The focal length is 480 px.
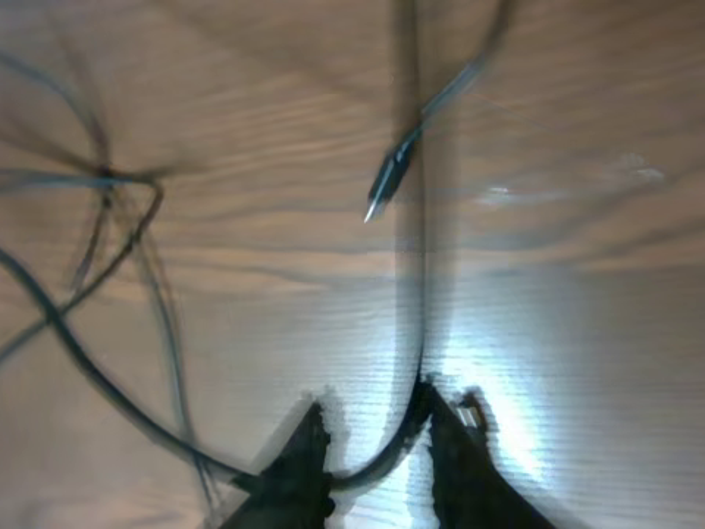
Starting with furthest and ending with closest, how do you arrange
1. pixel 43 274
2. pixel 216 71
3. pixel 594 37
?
1. pixel 43 274
2. pixel 216 71
3. pixel 594 37

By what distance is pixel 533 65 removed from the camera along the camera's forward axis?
22.6 centimetres

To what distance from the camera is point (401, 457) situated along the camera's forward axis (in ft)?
0.992

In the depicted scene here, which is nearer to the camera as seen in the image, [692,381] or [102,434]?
[692,381]

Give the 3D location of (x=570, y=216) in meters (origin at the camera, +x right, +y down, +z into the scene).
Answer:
(0.109, -0.024, 0.235)

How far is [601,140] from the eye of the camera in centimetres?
22.3

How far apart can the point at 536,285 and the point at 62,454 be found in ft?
1.429

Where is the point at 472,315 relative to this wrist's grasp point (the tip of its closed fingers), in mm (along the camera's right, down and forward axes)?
(65, -6, 170)

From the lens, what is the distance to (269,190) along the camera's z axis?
29.5 centimetres

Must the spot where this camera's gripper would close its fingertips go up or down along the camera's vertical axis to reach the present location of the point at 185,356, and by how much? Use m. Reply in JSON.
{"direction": "down", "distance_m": 0.033}

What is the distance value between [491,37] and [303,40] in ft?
0.338

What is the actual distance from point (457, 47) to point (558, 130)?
0.214 feet

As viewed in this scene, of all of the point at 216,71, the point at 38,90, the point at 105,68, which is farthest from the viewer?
the point at 38,90

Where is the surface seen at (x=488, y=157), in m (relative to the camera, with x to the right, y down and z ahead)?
(0.070, -0.055, 0.243)

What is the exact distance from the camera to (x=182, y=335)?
0.348 meters

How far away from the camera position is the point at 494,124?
23.9 centimetres

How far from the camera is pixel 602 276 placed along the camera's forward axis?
235 mm

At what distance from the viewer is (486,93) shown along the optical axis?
23.7 cm

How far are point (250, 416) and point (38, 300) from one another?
0.694 ft

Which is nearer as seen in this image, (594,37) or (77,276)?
(594,37)

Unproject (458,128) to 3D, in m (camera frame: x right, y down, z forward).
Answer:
(0.055, -0.071, 0.246)

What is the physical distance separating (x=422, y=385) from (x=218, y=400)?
0.511 feet

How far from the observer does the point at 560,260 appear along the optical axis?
0.791 feet

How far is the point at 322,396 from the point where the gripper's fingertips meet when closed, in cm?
22.6

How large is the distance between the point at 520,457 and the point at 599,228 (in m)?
0.138

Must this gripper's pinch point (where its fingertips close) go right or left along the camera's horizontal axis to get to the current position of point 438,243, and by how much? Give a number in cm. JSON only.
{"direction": "right", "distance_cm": 4.6}

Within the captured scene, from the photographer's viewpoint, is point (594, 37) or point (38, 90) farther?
point (38, 90)
